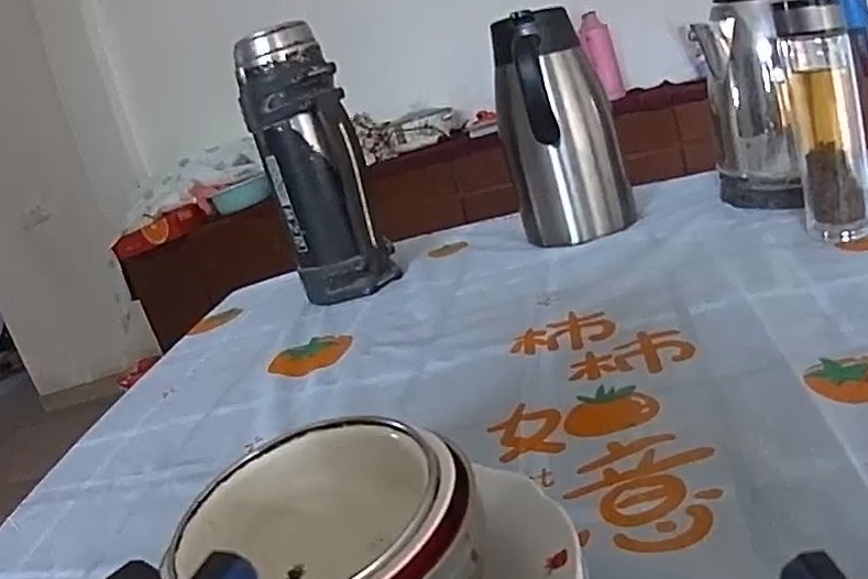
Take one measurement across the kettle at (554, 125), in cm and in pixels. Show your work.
True size ≈ 12.2 cm
Edge pixels: (501, 140), (610, 111)
Apparent size = √((610 - 501)² + (140 - 111)²) = 113 px
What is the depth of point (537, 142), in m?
0.644
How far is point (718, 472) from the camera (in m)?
0.321
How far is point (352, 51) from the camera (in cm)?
256.5
